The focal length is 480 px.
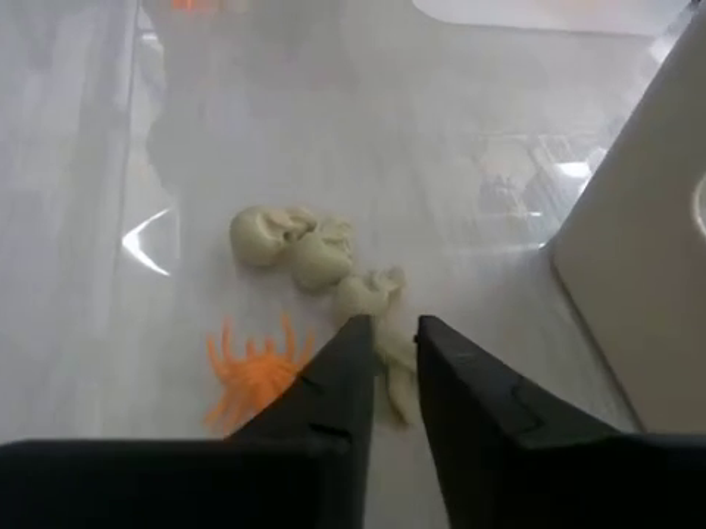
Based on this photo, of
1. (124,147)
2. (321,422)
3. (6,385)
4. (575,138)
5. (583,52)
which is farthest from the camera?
(583,52)

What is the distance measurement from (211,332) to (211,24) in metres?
0.15

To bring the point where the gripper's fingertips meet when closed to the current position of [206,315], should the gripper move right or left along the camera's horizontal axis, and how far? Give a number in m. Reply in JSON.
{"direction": "left", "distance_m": 0.050}

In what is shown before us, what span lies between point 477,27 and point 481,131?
0.293 feet

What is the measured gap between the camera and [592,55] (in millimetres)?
257

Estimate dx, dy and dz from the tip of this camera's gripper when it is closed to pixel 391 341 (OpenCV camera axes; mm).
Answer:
(-2, 2, 16)

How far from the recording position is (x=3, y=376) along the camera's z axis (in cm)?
10.6

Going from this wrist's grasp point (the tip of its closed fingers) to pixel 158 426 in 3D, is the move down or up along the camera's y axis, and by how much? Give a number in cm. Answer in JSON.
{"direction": "down", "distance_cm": 1.8}

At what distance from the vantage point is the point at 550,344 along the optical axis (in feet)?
0.46

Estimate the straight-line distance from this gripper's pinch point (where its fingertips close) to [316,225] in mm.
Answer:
49

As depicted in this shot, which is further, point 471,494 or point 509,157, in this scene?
point 509,157

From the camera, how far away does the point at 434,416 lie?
3.58 inches

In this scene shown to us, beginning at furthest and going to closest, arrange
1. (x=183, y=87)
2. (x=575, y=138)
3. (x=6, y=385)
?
(x=575, y=138)
(x=183, y=87)
(x=6, y=385)

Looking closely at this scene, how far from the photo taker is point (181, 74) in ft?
0.59

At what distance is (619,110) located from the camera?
22.8 cm

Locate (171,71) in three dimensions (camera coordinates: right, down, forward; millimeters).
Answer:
(-68, -73, 180)

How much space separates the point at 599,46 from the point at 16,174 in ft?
0.94

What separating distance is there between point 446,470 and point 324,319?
5.5 cm

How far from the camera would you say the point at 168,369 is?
0.11m

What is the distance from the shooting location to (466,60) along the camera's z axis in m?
0.23

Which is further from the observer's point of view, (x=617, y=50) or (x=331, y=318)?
(x=617, y=50)

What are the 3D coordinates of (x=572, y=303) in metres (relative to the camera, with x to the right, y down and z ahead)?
(0.069, 0.012, 0.149)

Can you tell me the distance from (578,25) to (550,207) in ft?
0.52

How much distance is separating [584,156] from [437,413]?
0.15 metres

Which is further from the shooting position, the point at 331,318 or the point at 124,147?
the point at 124,147

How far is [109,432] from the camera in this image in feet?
0.34

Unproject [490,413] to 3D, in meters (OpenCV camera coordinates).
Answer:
(0.019, 0.021, 0.065)
